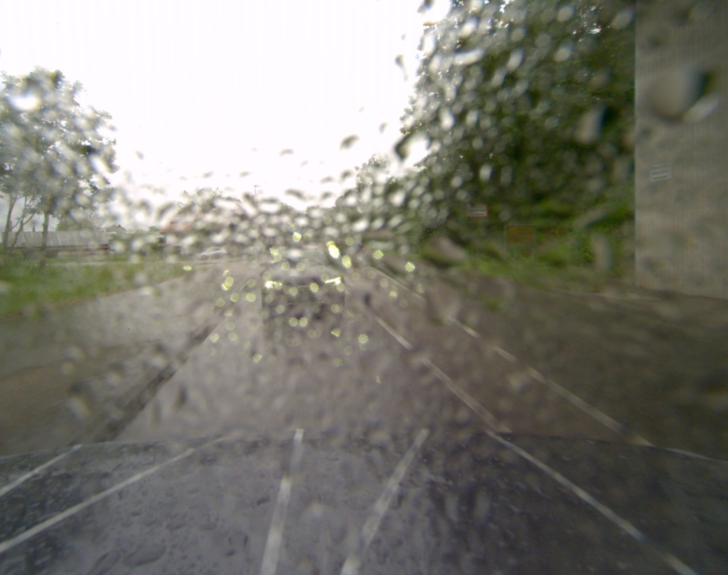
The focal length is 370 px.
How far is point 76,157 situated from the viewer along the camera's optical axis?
44.7 ft

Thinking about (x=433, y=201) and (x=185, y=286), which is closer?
(x=185, y=286)

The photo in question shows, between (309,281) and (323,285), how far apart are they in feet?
1.48

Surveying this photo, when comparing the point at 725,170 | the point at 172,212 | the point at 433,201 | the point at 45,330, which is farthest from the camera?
the point at 172,212

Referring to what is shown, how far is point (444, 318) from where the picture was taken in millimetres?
7911

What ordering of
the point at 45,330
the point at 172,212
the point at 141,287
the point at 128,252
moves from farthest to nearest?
the point at 172,212 → the point at 128,252 → the point at 141,287 → the point at 45,330

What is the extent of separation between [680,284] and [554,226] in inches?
418

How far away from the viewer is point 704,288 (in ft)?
29.8

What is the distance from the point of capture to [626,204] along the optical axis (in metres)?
15.9

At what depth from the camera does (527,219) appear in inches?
904

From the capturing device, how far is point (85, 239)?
39.4 m

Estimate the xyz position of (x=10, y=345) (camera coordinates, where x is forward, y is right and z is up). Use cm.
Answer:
(508, -553, -95)

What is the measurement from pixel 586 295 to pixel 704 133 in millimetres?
3988

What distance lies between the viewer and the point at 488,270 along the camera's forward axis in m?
15.2

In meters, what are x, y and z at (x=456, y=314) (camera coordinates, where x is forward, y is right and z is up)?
(8.37, 1.84, -0.52)

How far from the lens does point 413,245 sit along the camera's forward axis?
30.1 metres

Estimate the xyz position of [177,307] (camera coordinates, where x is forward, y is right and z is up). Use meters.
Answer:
(8.60, -4.63, -0.50)

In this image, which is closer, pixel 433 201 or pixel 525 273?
pixel 525 273

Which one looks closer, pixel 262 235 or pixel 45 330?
pixel 45 330

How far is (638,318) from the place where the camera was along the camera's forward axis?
24.7 feet

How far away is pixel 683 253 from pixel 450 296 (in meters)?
4.87

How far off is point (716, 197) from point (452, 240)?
52.8ft

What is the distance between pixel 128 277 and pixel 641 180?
1667 cm
